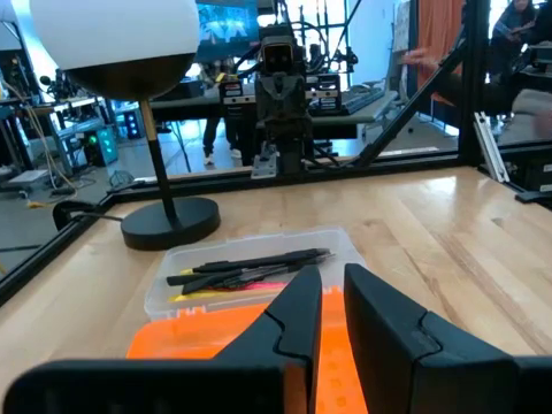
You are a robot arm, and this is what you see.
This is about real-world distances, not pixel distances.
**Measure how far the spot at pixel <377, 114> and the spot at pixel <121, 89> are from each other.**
30.2 inches

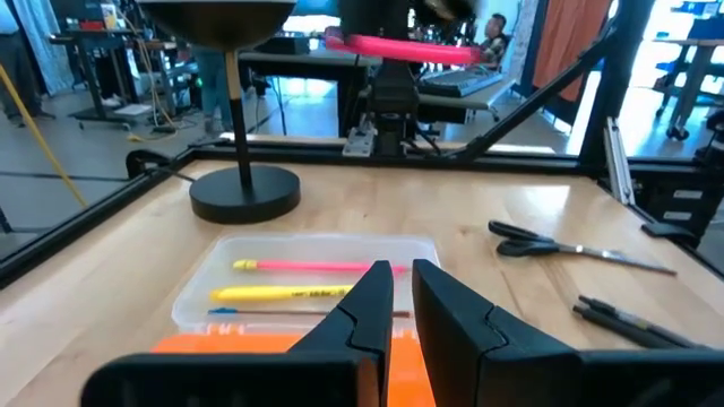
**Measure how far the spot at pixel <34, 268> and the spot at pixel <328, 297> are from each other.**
12.7 inches

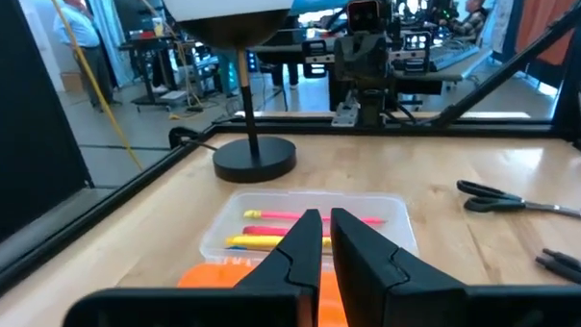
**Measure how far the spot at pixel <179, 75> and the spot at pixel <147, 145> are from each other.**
72.3 inches

